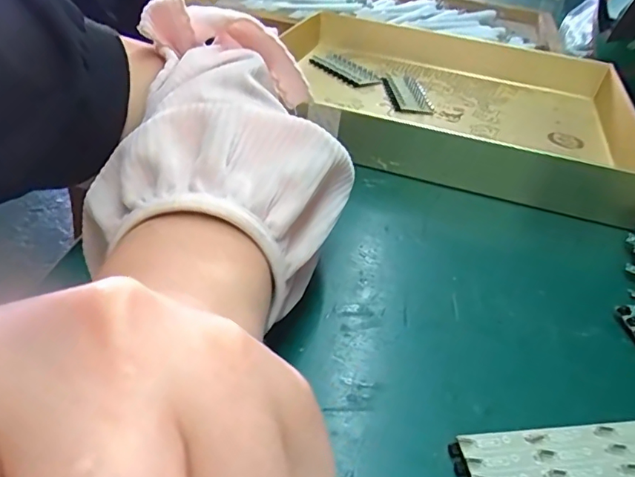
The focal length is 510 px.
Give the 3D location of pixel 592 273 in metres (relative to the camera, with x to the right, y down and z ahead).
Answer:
(0.170, 0.021, 0.315)

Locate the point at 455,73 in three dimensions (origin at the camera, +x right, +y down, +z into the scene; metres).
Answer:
(0.156, -0.186, 0.576)

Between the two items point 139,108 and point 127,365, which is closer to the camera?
point 127,365

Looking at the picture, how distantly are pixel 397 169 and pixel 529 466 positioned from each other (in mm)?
232

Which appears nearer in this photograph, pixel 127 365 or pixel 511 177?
pixel 127 365

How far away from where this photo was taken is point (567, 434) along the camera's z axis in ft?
0.705

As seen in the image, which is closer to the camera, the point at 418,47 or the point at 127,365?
the point at 127,365

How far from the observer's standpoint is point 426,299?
278 mm

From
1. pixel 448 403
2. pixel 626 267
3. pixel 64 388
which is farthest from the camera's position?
pixel 626 267

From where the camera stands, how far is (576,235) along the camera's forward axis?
348 millimetres

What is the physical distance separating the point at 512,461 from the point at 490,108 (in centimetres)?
38.4

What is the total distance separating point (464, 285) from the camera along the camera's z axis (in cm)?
29.6

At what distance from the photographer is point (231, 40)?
29.3 cm

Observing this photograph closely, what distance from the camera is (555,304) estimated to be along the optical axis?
28.7cm

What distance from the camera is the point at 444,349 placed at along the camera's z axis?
0.250m

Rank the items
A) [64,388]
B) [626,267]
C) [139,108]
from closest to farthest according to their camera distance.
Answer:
[64,388]
[139,108]
[626,267]

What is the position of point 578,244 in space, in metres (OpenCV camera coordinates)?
(0.174, 0.004, 0.340)

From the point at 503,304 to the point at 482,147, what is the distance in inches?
5.08

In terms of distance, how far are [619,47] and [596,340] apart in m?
0.440

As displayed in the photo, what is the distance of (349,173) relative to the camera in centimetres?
25.4

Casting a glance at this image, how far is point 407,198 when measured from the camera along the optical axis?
1.200ft

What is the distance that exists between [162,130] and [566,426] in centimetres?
21.1
